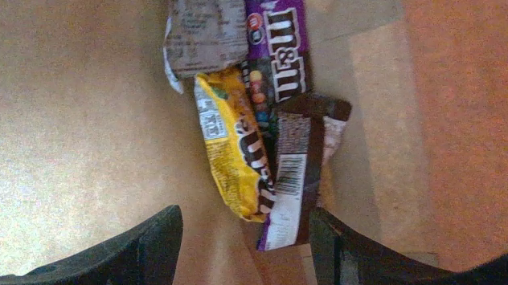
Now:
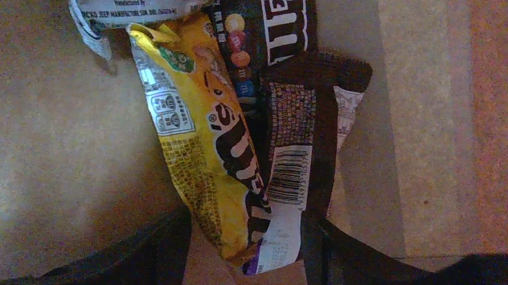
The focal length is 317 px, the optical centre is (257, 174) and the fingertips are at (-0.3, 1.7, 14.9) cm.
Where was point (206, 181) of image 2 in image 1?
[233, 172]
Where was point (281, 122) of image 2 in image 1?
[285, 137]
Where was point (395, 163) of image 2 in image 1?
[371, 175]
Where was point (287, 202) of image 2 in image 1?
[288, 193]
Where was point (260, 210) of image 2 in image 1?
[267, 193]
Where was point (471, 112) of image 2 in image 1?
[421, 140]
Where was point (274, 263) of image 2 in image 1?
[278, 242]
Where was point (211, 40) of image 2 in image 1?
[241, 85]
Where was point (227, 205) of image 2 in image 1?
[245, 185]
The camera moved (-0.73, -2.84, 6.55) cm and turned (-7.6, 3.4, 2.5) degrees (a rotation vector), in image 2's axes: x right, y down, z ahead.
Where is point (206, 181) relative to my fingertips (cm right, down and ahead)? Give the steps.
Match in image 1: (233, 172)
Lens distortion: small
With the camera's turn undone = (233, 172) rotated by (7.6, -3.4, -2.5) degrees = (213, 131)
Shift in y = 131 − 181 = -50 px
Pixels from centre = 131 − 174 = -43 px
Depth = (focal length × move down − pixels from centre × move ahead) / shift = (317 × (-2.84) − (-43) × 6.55) / (-50) = (-900.28 − (-281.65)) / (-50) = -618.63 / (-50) = 12.4 cm
Right of the camera = (x − centre x) × depth / focal length = (206 − 257) × 12.4 / 317 = -2.0 cm
Down from the camera = (y − centre y) × depth / focal length = (181 − 174) × 12.4 / 317 = 0.3 cm
Offset = (right, down, depth) − fingertips = (-2.0, 0.3, 12.4) − (-0.3, 1.7, 14.9) = (-1.7, -1.4, -2.5) cm
If I closed now, would that point be between the fingertips? no
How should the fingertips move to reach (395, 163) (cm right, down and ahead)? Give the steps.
Match in image 1: (371, 175)
Lens distortion: small
With the camera's turn undone = (371, 175) rotated by (7.6, -3.4, -2.5) degrees = (350, 129)
Shift in x = 350 − 395 = -45 px
Pixels from centre = 350 − 257 = 93 px
Depth = (focal length × move right − pixels from centre × move ahead) / shift = (317 × (-0.73) − 93 × 6.55) / (-45) = (-231.41 − 609.15) / (-45) = -840.56 / (-45) = 18.7 cm
Right of the camera = (x − centre x) × depth / focal length = (395 − 257) × 18.7 / 317 = 8.1 cm
Down from the camera = (y − centre y) × depth / focal length = (163 − 174) × 18.7 / 317 = -0.6 cm
Offset = (right, down, depth) − fingertips = (8.1, -0.6, 18.7) − (-0.3, 1.7, 14.9) = (8.4, -2.3, 3.8) cm
If I closed now, would that point be between the fingertips? no
